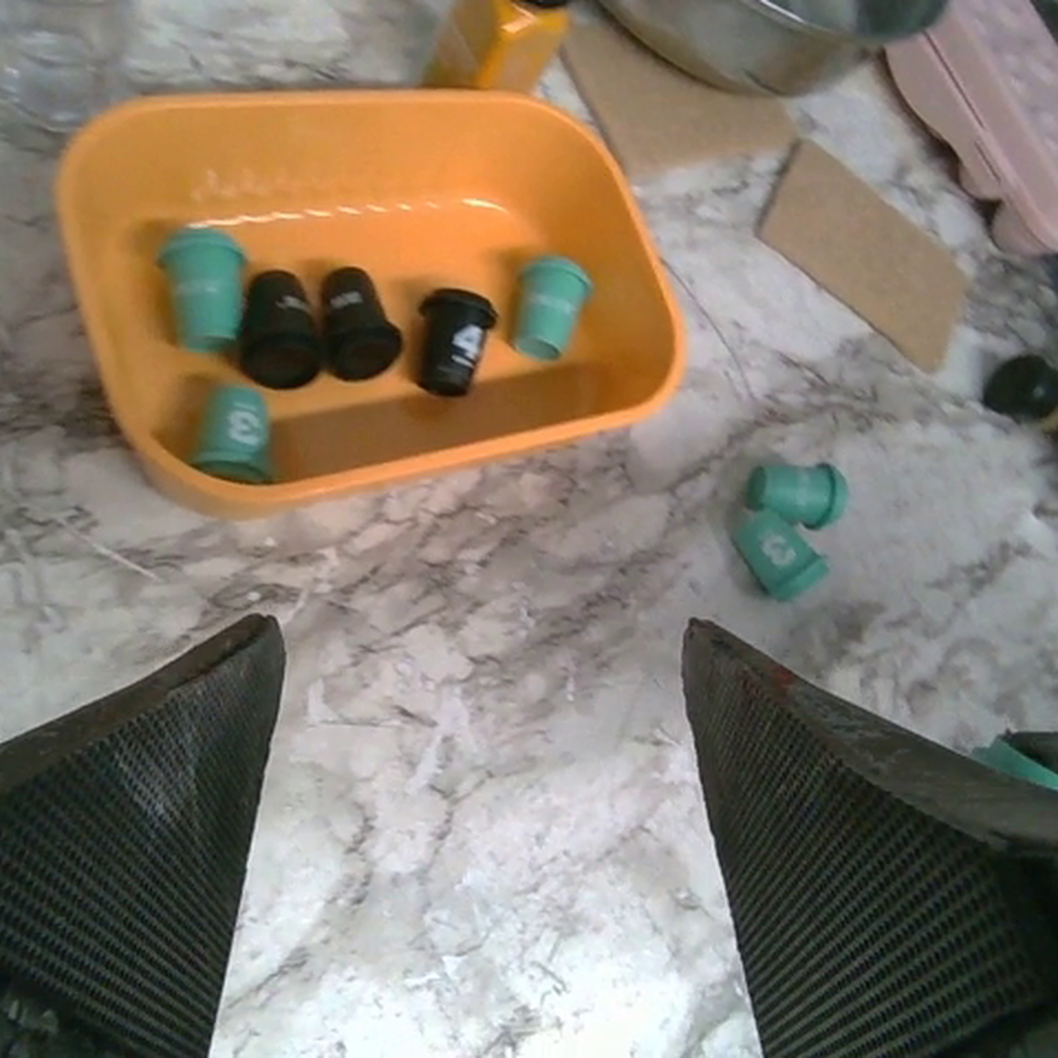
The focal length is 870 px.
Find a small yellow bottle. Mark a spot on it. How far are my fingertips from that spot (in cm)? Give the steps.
Where the fingertips would meet: pixel (452, 636), depth ~ 15.0 cm
Small yellow bottle: pixel (497, 42), depth ~ 38.6 cm
Ahead = object depth - fingertip depth = 38.6 - 15.0 = 23.6 cm
Right of the fingertips ~ 1.0 cm
Down from the fingertips ~ -23.8 cm
Total distance = sqrt(ahead**2 + right**2 + down**2) = sqrt(23.6**2 + 1.0**2 + (-23.8)**2) = 33.5 cm
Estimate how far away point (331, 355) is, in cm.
36.2
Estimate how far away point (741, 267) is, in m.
0.512
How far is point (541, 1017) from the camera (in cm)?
34.2
